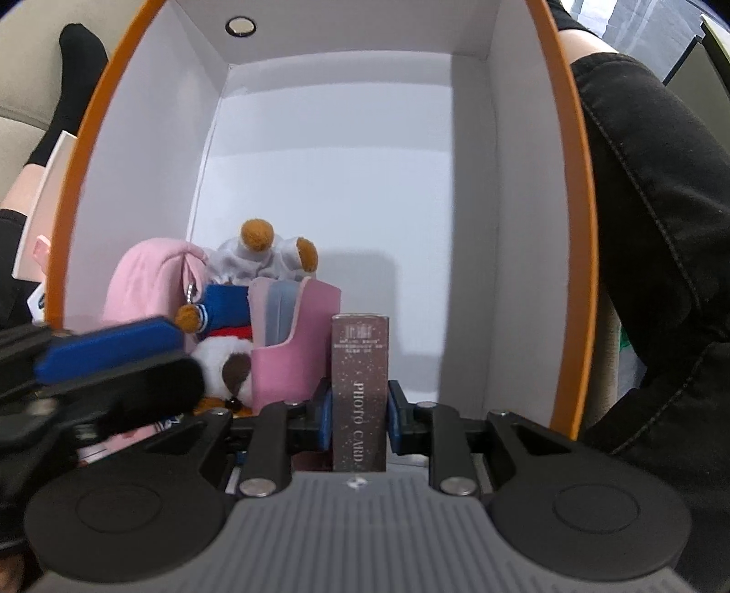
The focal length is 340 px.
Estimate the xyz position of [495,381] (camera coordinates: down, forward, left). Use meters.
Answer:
(0.036, 0.175, -0.070)

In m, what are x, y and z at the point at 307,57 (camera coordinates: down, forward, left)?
(-0.228, 0.231, 0.054)

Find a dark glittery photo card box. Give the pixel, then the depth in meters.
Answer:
(360, 388), 0.114 meters

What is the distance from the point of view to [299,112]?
224 mm

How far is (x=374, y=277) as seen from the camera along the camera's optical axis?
204 millimetres

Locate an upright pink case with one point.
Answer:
[296,337]

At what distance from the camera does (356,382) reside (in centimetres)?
11.4

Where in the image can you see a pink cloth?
(141, 278)

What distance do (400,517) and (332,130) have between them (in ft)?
0.783

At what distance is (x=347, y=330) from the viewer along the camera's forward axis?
0.115 m

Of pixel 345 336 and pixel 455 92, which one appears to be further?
pixel 455 92

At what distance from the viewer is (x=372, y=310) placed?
0.202 m

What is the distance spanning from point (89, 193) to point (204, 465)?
158 millimetres

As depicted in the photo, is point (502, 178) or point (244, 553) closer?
point (244, 553)

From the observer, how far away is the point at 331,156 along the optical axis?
21.5 centimetres

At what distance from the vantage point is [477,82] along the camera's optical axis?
203mm

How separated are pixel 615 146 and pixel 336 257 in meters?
0.176

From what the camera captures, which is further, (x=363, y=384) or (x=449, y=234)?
(x=449, y=234)

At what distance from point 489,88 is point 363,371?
229mm

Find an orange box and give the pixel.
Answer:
(75, 191)

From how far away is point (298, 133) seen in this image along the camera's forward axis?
22.1cm

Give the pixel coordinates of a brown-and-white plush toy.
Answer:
[255, 255]
